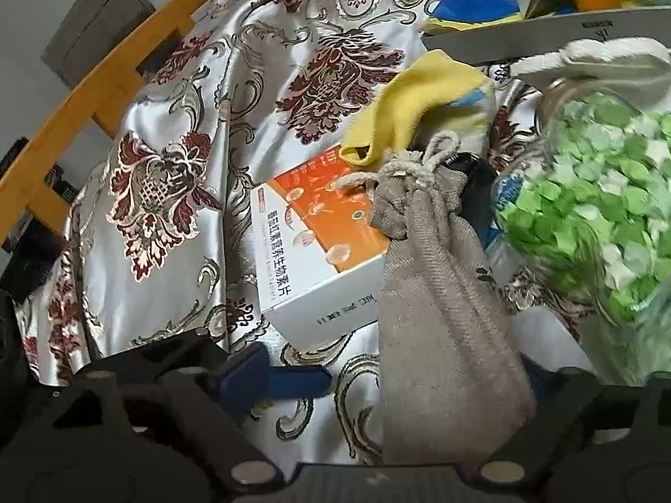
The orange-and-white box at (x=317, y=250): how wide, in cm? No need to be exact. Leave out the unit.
7
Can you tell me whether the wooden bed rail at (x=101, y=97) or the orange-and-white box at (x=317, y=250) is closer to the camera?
orange-and-white box
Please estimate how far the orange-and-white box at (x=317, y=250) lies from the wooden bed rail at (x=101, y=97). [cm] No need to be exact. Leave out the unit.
59
